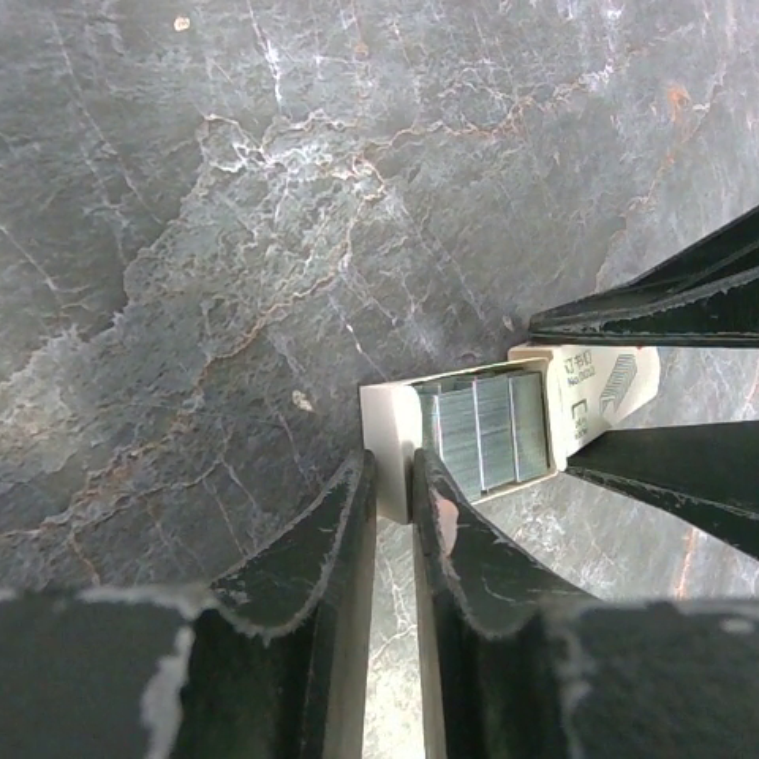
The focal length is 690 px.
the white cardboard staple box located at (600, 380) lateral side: right
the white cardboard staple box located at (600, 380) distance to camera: 0.19 m
